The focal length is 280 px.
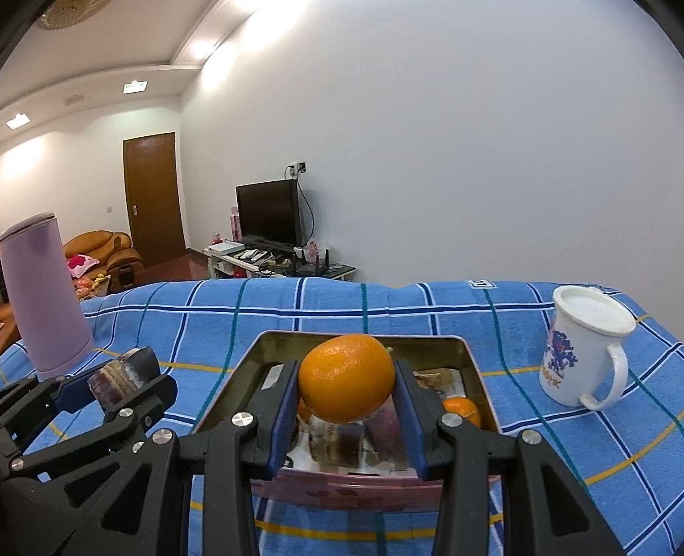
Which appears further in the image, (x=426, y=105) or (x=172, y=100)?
(x=172, y=100)

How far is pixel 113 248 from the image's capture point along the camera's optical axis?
107.49 inches

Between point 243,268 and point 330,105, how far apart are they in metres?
1.239

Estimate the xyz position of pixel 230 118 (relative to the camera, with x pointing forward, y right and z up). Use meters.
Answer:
(2.284, -1.113, 1.617)

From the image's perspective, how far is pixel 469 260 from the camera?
118.8cm

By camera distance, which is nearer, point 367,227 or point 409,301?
point 409,301

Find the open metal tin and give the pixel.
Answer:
[418,349]

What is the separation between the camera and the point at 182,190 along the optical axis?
3770 mm

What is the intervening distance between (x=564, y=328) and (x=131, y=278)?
3.656 metres

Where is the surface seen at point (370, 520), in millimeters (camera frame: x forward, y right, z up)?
(124, 18, -154)

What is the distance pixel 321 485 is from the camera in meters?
0.123

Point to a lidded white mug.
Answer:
(584, 355)

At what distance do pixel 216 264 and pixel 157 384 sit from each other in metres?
2.512

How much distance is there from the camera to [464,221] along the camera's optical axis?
1157 mm

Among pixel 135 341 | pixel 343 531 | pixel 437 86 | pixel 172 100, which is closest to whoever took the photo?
pixel 343 531

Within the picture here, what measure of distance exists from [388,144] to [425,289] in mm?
1224

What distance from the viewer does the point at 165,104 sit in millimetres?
3143

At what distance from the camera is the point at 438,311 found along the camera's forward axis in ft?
0.983

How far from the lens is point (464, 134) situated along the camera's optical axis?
1.026m
